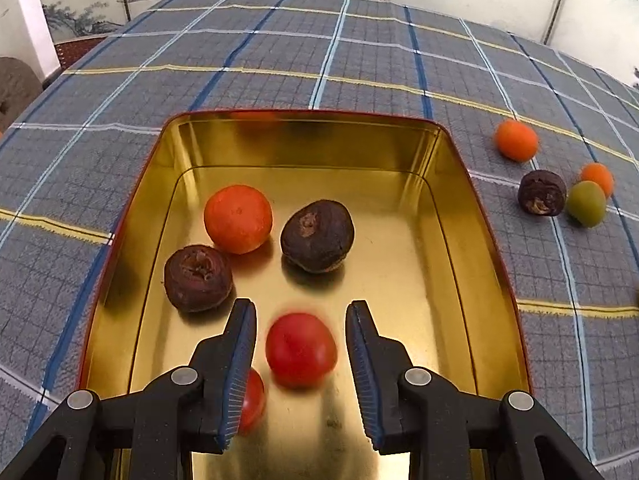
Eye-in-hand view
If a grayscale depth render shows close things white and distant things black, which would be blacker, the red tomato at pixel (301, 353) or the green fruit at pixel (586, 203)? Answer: the green fruit
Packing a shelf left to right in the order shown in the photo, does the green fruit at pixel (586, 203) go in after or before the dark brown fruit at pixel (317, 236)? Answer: after
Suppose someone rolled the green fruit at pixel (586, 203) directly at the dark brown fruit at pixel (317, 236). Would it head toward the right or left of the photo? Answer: left
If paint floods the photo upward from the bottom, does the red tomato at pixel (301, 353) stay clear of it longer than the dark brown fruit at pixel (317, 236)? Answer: no
